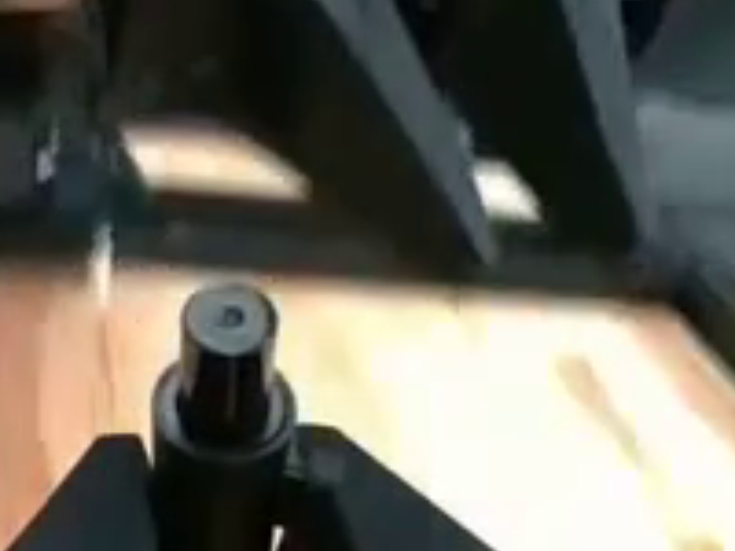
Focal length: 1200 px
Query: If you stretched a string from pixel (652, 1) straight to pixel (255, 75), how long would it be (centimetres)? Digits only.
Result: 10.3
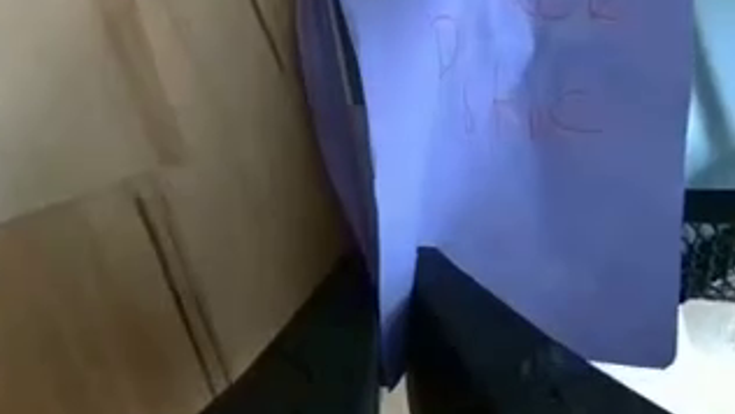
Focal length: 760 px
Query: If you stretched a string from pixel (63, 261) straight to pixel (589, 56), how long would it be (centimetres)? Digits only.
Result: 8.7
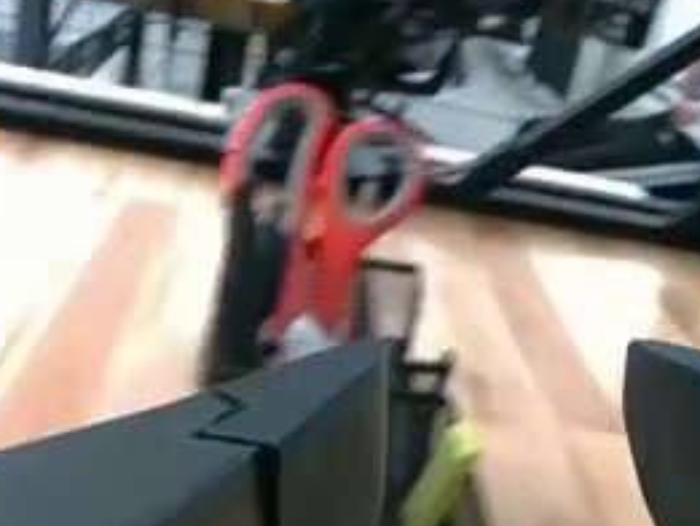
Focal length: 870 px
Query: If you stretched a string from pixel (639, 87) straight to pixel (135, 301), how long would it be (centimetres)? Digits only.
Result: 43.4
